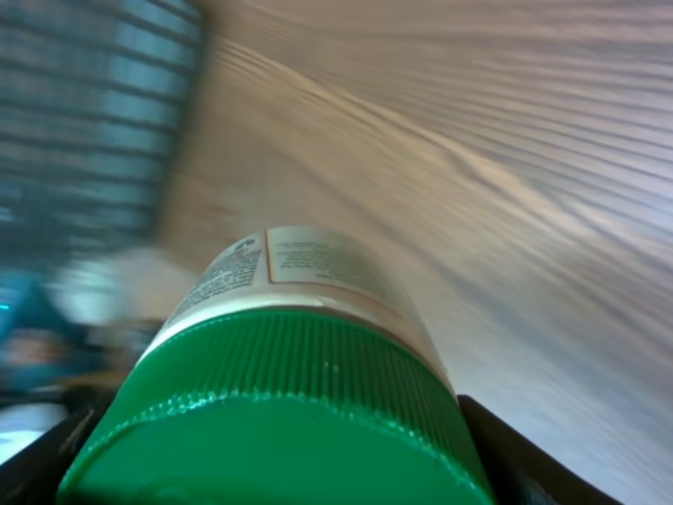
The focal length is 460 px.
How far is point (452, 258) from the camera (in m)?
0.301
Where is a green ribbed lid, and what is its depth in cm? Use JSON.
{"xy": [279, 408], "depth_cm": 5.7}
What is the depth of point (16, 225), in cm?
50.2
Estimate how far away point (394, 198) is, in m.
0.338
